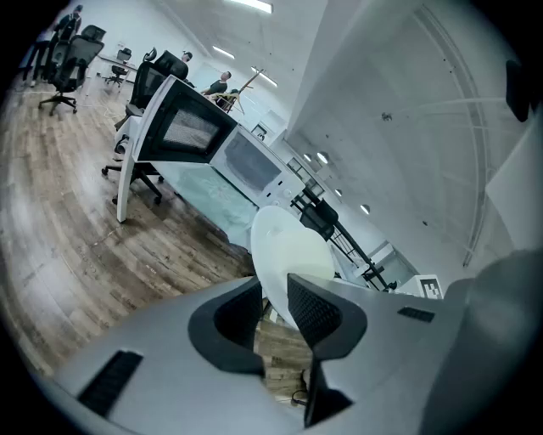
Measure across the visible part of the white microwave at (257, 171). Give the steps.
Real size ≈ 23.7 cm
Endpoints: (240, 190), (274, 153)
Apparent size = √((274 − 240)² + (190 − 153)²) = 50 px
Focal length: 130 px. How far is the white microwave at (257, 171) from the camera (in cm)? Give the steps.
Distance = focal length × real size / apparent size = 130 × 23.7 / 50 = 61.6 cm
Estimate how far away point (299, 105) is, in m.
2.168
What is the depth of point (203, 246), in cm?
106.4
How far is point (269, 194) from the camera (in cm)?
60.5
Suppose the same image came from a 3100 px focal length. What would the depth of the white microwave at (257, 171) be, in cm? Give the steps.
Distance = focal length × real size / apparent size = 3100 × 23.7 / 50 = 1469.4 cm
